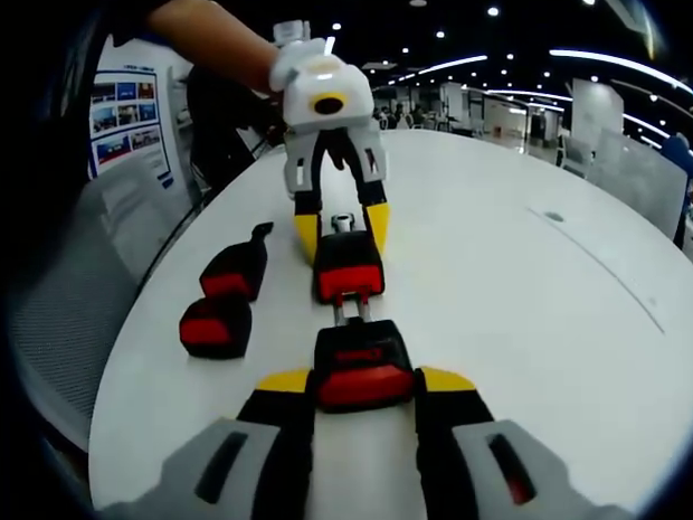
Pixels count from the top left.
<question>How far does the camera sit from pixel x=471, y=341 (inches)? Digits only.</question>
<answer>5.2</answer>
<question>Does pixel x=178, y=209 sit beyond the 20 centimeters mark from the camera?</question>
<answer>yes</answer>
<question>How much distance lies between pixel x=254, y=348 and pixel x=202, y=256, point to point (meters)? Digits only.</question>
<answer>0.180</answer>
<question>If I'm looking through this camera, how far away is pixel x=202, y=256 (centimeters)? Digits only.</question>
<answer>26.5</answer>
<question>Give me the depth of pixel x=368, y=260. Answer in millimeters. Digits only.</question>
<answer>164</answer>
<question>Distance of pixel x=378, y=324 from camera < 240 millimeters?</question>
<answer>yes</answer>
